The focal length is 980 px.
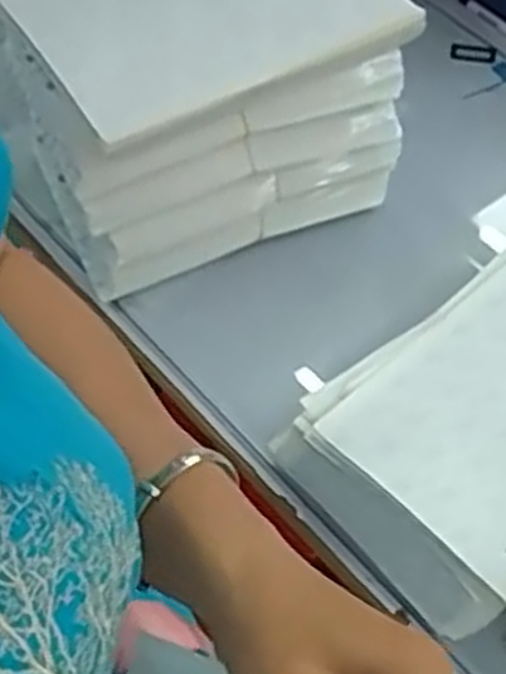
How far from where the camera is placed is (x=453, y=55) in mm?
830

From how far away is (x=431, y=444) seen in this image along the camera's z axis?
57.9cm

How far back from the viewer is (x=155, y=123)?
586mm

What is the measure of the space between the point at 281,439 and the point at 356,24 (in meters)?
0.26

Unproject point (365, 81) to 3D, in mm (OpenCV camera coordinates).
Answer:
(74, -165, 640)

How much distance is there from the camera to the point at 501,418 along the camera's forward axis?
0.58 meters

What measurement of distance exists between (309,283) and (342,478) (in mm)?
189

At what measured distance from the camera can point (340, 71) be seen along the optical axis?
62.7cm

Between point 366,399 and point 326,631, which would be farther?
point 366,399

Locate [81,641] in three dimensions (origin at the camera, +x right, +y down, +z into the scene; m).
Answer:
(-0.052, 0.093, 0.300)

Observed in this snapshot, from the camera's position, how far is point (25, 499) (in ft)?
0.94

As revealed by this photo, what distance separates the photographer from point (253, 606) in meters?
0.32

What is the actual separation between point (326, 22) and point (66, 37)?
158 millimetres

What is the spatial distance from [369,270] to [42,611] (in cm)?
48.8

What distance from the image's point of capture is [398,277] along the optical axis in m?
0.73

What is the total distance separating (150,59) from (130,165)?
67 millimetres

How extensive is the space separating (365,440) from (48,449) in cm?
31.5

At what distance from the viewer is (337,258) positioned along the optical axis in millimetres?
735

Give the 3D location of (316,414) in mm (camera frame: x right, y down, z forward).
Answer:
(40, 48, 604)
